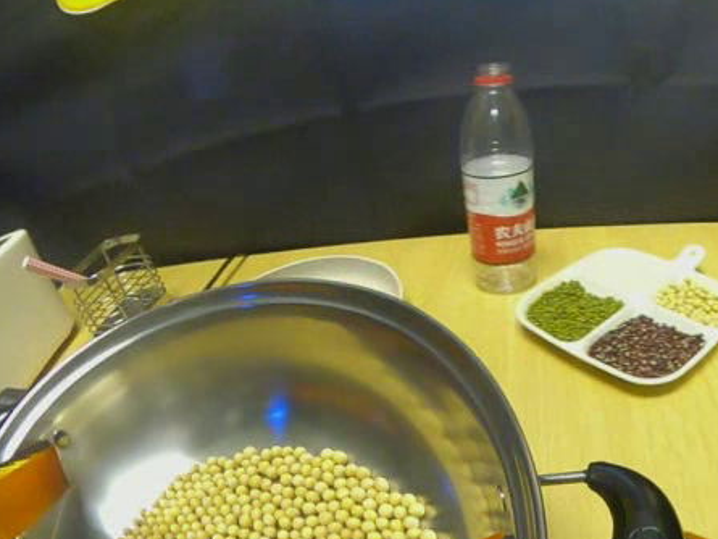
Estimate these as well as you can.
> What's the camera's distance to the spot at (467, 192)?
Somewhere near 429 millimetres.
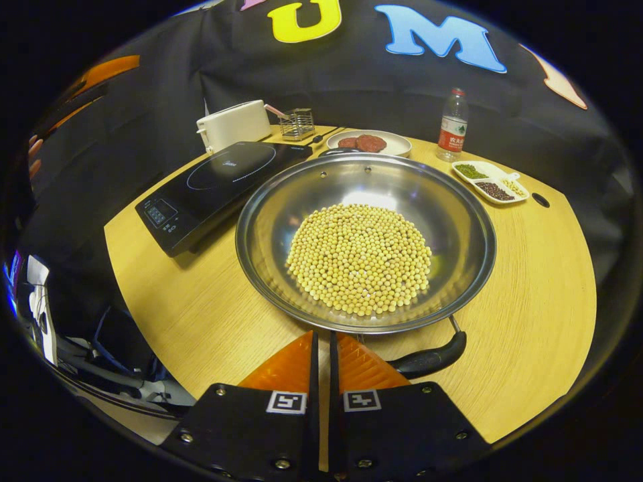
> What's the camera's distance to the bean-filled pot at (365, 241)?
Somewhere near 247 millimetres.
